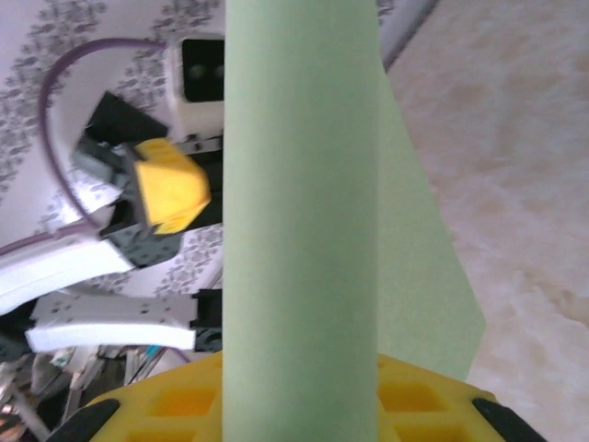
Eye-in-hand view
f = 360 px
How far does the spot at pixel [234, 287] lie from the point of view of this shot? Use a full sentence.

The depth at the spot at pixel [234, 287] is 5.1cm.

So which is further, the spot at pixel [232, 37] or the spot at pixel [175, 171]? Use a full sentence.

Of the spot at pixel [232, 37] and the spot at pixel [175, 171], the one sitting further away is the spot at pixel [175, 171].

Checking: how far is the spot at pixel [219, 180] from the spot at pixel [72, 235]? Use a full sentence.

The distance of the spot at pixel [219, 180] from the spot at pixel [72, 235] is about 20.3cm.

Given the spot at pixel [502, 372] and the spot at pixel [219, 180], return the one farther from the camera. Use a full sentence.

Of the pair the spot at pixel [502, 372] and the spot at pixel [219, 180], the one farther out is the spot at pixel [502, 372].

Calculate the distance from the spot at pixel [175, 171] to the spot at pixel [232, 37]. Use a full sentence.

The Euclidean distance from the spot at pixel [175, 171] to the spot at pixel [232, 37] measures 13.9cm.

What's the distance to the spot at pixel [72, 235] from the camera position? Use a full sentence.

The distance from the camera to the spot at pixel [72, 235] comes out to 36.7cm.

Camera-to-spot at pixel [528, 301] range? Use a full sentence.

The picture puts the spot at pixel [528, 301] at a depth of 33.1cm.

